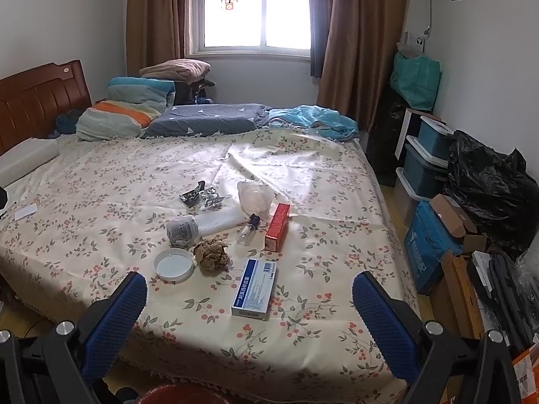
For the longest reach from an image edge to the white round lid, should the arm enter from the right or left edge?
Right
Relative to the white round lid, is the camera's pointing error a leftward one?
No
